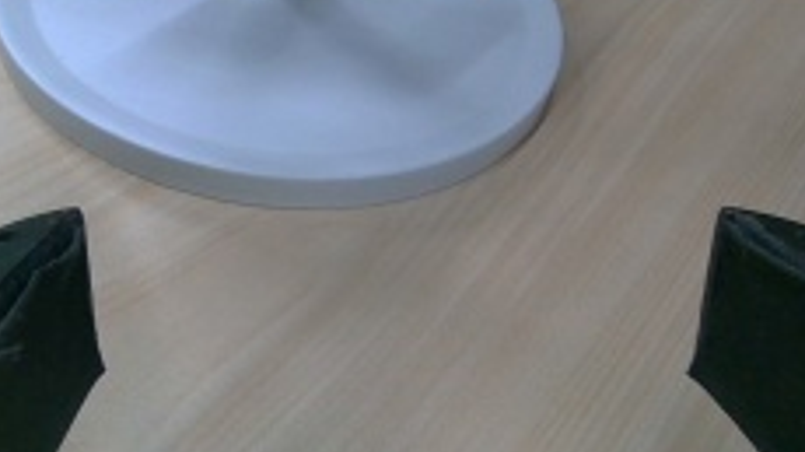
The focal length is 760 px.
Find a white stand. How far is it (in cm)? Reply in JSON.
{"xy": [274, 85], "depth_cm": 24.1}
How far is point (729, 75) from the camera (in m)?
0.299
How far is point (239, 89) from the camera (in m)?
0.238
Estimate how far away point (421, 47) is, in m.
0.266
